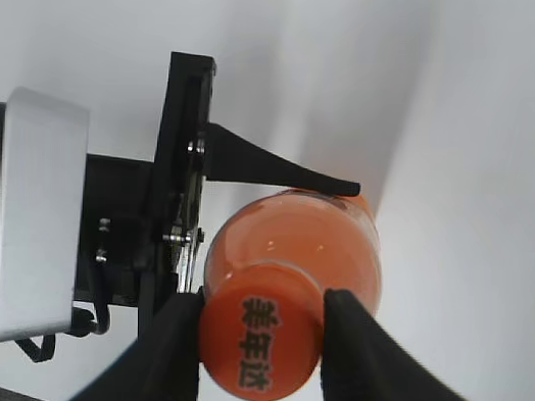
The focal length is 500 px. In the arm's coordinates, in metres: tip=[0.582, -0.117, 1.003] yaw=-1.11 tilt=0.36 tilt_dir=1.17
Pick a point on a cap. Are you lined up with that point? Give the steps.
Cap: pixel (257, 346)
Going straight down, the gripper lands at: (262, 330)
Error right in the image ≈ 0.000 m
Error up in the image ≈ -0.001 m
Image right, in the arm's axes = (cos(yaw), sin(yaw)) = (cos(-1.11), sin(-1.11)) = (0.445, -0.896)
Image up, in the arm's axes = (-sin(yaw), cos(yaw)) = (0.896, 0.445)
Move = error right × image right + error up × image up = 0.000 × (0.445, -0.896) + (-0.001) × (0.896, 0.445) = (-0.001, 0.000) m
Target = tip + move = (0.582, -0.117) + (-0.001, 0.000) = (0.581, -0.117) m
Length of the move = √((-0.001)² + 0.000²) = 0.001 m
Lined up (within 0.02 m)? 0.001 < 0.02, so yes
